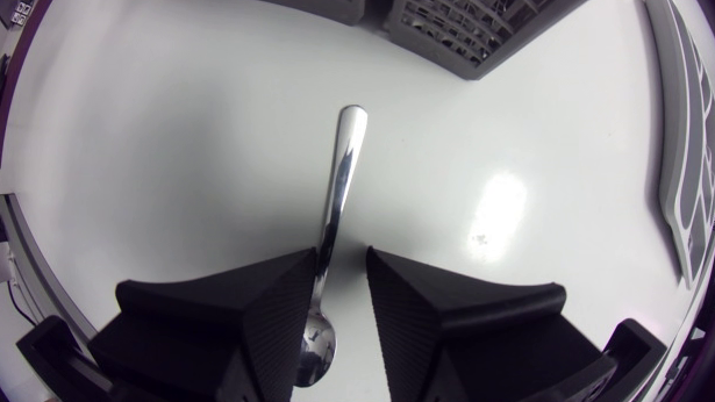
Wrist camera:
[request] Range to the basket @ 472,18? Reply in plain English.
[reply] The basket @ 472,18 lies at roughly 0.07 metres from the camera.
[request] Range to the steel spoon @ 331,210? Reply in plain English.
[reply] The steel spoon @ 331,210 lies at roughly 0.11 metres from the camera.
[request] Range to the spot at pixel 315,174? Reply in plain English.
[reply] The spot at pixel 315,174 lies at roughly 0.11 metres from the camera.
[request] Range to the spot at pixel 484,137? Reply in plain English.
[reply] The spot at pixel 484,137 lies at roughly 0.11 metres from the camera.
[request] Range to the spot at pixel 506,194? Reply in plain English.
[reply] The spot at pixel 506,194 lies at roughly 0.11 metres from the camera.
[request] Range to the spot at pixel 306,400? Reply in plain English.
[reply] The spot at pixel 306,400 lies at roughly 0.12 metres from the camera.
